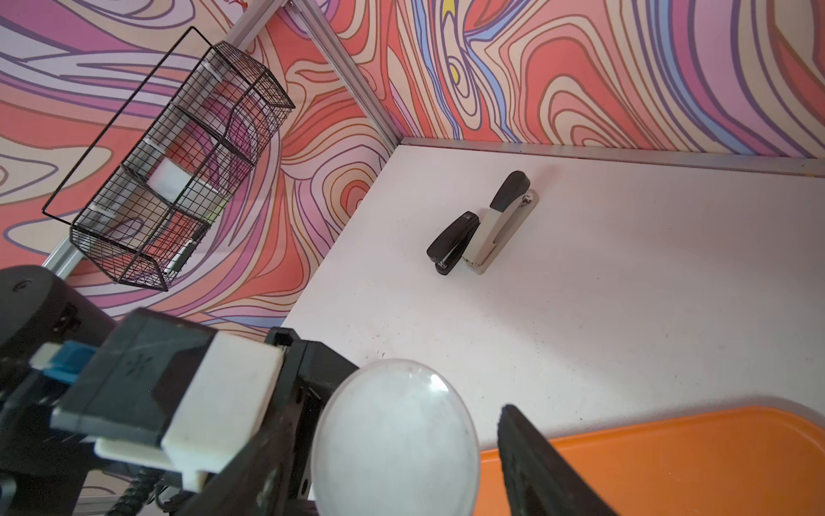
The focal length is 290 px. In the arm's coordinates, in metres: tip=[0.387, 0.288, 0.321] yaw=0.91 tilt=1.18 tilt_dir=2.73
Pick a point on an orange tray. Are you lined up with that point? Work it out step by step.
Orange tray: at (740, 461)
Going straight down, the gripper lands at: (547, 473)
Error right in the image ~ 0.153 m
Error up in the image ~ 0.007 m
Image right, in the arm's axes = (cos(yaw), sin(yaw)) = (cos(0.91), sin(0.91)) = (0.614, 0.790)
Image up, in the arm's axes = (-sin(yaw), cos(yaw)) = (-0.790, 0.614)
Move = error right * image right + error up * image up = 0.153 * (0.614, 0.790) + 0.007 * (-0.790, 0.614) = (0.088, 0.125) m
New position = tip + move = (0.387, 0.288) + (0.088, 0.125) = (0.475, 0.413) m
Length of the move = sqrt(0.088**2 + 0.125**2) = 0.153 m
Lined up (within 0.02 m)? 0.153 >= 0.02, so no
